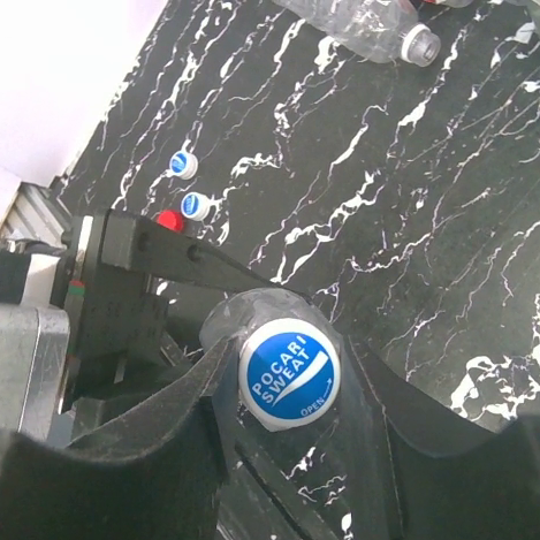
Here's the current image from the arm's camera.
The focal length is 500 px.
Measured against the plain bottle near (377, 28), the blue-and-white cap near (288, 354) falls to the left in the image.
Considering only the image's vertical axis, the way the plain bottle lies from the blue-and-white cap near (288, 354) is up.
toward the blue-and-white cap near (288, 354), the camera-relative depth direction for the plain bottle: closer
